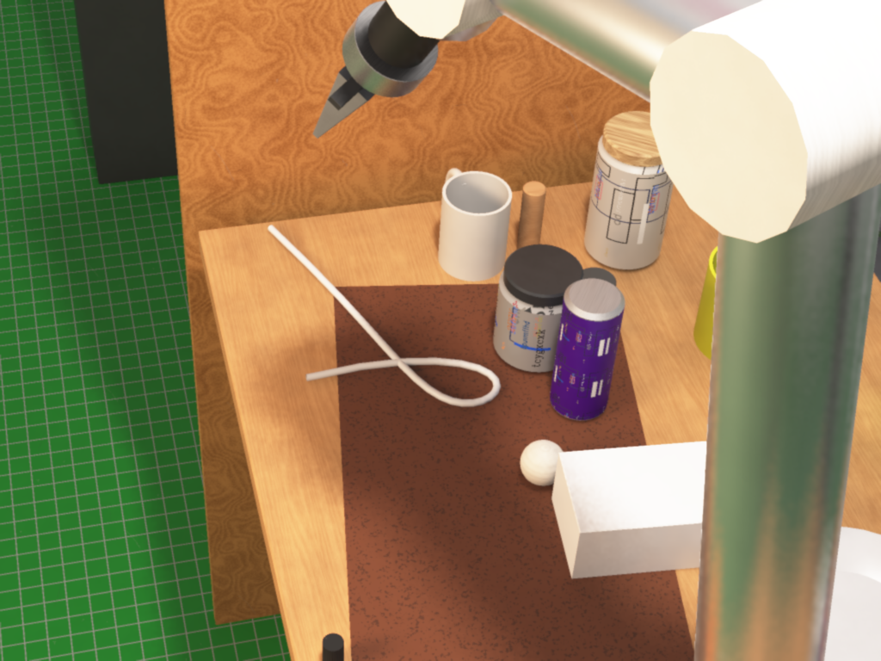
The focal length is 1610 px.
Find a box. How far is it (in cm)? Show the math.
Position in the image: (631, 508)
Opposite edges: (627, 448), (636, 572)
Size in pixels = sqrt((636 - 627)^2 + (572 - 448)^2) = 124 px
Real size: about 10.4 cm
Distance from the camera = focal length * real size / size in pixels = 1610 * 10.4 / 124 = 135.0 cm
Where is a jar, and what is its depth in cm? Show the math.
Position in the image: (627, 194)
Opposite edges: (620, 268), (643, 111)
Size in pixels = sqrt((643 - 620)^2 + (268 - 111)^2) = 159 px
Real size: about 15.8 cm
Distance from the camera = focal length * real size / size in pixels = 1610 * 15.8 / 159 = 160.0 cm
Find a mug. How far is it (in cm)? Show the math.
Position in the image: (474, 234)
Opposite edges: (468, 280), (479, 171)
Size in pixels = sqrt((479 - 468)^2 + (280 - 171)^2) = 110 px
Real size: about 10.7 cm
Distance from the camera = focal length * real size / size in pixels = 1610 * 10.7 / 110 = 156.6 cm
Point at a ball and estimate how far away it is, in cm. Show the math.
Position in the image: (540, 462)
Opposite edges: (533, 483), (546, 439)
Size in pixels = sqrt((546 - 533)^2 + (483 - 439)^2) = 46 px
Real size: about 3.9 cm
Distance from the camera = focal length * real size / size in pixels = 1610 * 3.9 / 46 = 136.5 cm
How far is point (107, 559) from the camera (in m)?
2.24
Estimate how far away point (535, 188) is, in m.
1.58
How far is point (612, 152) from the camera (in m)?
1.53
